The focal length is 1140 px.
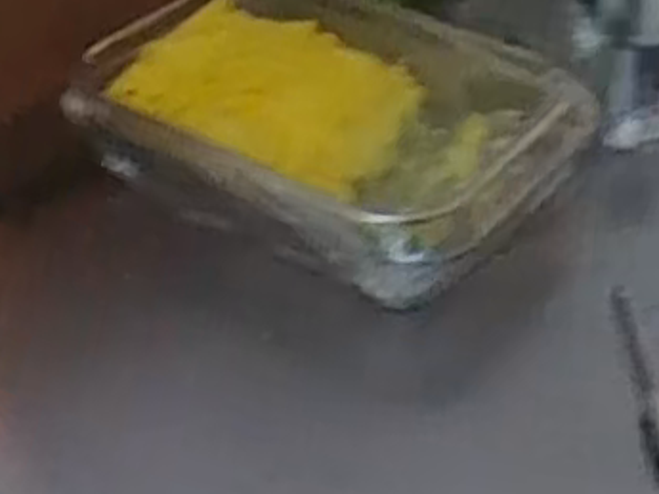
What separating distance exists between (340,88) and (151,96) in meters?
0.128

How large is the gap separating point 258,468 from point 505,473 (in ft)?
0.536

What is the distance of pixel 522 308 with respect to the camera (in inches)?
29.11

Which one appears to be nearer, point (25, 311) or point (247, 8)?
point (25, 311)

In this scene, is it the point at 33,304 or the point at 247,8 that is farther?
the point at 247,8

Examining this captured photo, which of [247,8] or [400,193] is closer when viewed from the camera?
[400,193]

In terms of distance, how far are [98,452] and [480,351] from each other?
26.9 cm

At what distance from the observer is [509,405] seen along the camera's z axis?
75.2cm

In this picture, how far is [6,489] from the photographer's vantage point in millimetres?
783

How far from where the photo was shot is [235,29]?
78.9 cm

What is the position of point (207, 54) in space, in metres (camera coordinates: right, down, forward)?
(-0.082, -0.130, 0.760)

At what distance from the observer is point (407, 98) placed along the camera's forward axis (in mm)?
762

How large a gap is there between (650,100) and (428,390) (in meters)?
0.255

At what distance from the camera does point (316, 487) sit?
78.3 centimetres

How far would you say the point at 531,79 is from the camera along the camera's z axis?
729mm

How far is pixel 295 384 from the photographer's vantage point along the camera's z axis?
0.757 meters

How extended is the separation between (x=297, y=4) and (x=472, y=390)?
305mm

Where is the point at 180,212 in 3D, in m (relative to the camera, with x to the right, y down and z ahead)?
(-0.096, -0.022, 0.730)

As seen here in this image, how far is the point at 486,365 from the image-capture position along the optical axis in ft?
2.444

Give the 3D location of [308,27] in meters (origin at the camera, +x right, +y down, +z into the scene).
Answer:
(-0.015, -0.154, 0.795)

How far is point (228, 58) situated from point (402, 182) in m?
0.144
